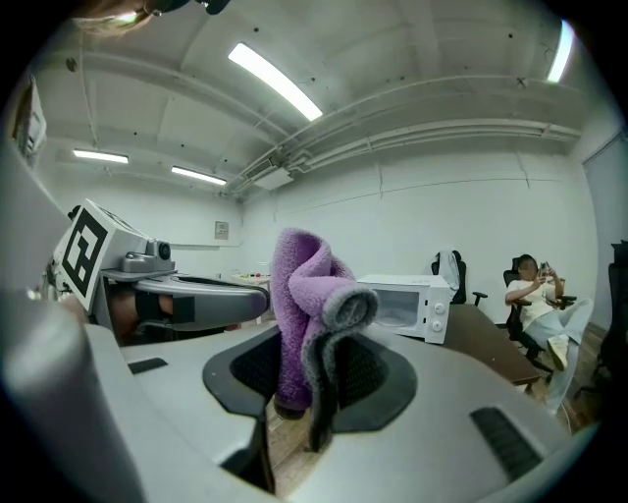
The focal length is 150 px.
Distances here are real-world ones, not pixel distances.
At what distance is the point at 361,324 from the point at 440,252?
2.315 metres

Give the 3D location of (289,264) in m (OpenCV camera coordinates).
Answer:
(-0.018, 0.010, 0.103)

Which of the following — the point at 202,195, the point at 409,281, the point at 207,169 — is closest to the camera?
the point at 409,281

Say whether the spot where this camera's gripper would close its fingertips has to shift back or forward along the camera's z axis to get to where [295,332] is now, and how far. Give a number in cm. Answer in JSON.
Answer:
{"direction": "back", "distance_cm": 2.9}

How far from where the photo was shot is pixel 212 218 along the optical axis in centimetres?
398.3

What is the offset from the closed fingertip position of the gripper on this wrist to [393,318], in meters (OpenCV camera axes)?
(0.419, 0.306, 0.579)

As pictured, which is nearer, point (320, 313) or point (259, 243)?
point (320, 313)

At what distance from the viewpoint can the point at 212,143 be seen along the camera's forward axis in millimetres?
2319

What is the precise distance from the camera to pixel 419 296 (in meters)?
0.542

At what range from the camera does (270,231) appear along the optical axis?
152.49 inches

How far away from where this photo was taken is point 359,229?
248.3 cm

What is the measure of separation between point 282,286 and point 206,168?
4402 mm

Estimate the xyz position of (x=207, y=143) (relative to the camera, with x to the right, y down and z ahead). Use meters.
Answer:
(-2.227, -2.199, 2.276)

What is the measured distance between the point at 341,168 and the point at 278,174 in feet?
4.389

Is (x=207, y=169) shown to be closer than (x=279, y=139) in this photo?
No

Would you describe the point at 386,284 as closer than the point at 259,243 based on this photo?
Yes

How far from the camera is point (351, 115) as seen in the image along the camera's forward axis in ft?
6.320

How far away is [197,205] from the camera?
11.728ft

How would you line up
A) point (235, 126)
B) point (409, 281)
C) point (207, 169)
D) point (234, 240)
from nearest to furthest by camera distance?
point (409, 281), point (235, 126), point (207, 169), point (234, 240)

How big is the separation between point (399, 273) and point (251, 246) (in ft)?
13.216

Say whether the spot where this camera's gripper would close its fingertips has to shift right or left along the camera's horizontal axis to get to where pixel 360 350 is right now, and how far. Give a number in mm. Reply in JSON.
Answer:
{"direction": "right", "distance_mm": 31}

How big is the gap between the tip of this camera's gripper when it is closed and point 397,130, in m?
2.475

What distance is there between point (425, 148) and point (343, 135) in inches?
56.08

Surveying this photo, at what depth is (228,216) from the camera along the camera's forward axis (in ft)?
14.545

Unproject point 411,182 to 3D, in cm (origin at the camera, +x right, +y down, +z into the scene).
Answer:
(151.7, -107.1, 198.0)

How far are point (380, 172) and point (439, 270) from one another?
5.964ft

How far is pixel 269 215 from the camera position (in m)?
3.932
